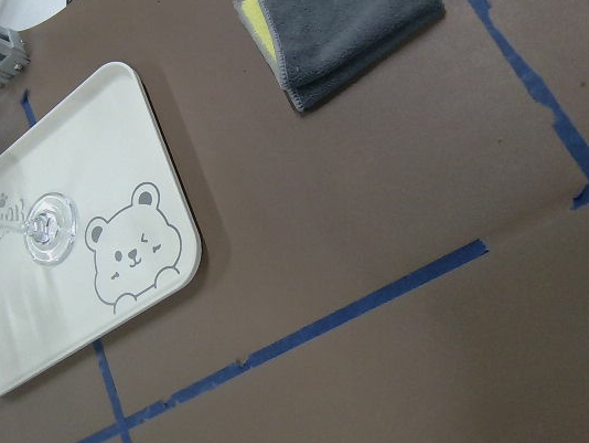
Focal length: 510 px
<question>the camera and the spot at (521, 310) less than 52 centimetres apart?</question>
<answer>yes</answer>
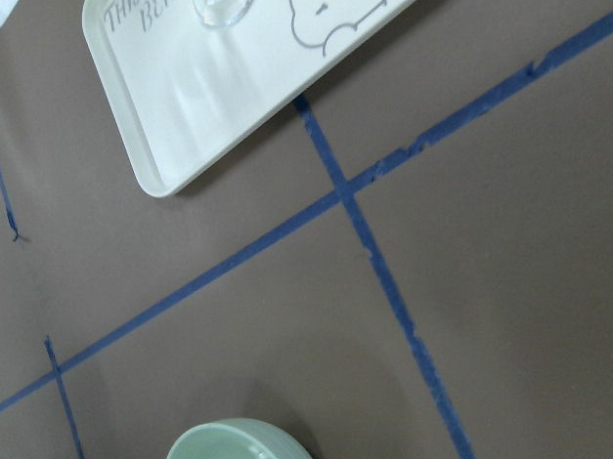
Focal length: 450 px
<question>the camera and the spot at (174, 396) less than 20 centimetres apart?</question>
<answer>no</answer>
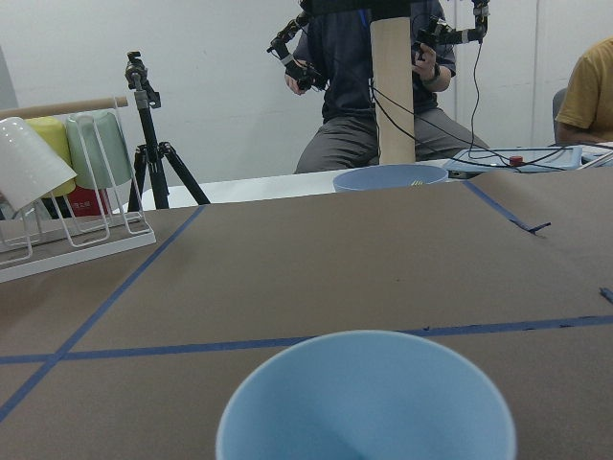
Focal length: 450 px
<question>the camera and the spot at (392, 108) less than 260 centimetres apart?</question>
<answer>yes</answer>
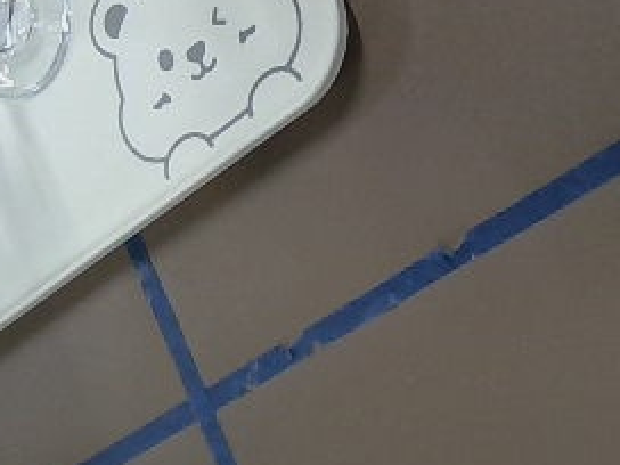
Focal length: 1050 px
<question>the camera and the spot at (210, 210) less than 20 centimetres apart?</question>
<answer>no</answer>
